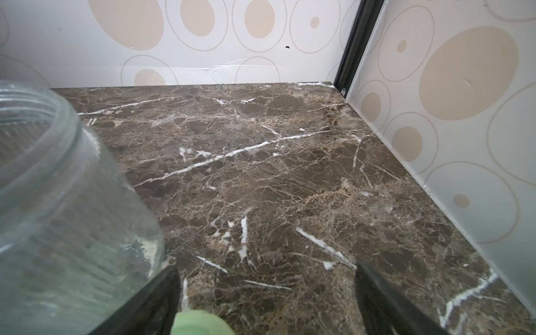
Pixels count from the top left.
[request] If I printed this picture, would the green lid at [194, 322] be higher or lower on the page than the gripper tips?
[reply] The green lid at [194, 322] is lower in the picture.
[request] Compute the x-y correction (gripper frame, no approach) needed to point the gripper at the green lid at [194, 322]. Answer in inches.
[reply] Move 2.0 in left and 2.4 in down.
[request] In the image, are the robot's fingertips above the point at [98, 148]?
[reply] No.
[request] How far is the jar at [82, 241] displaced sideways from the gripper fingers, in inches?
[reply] 2.9 in left or so.
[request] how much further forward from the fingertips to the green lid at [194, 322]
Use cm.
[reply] That'd be 0.8 cm.
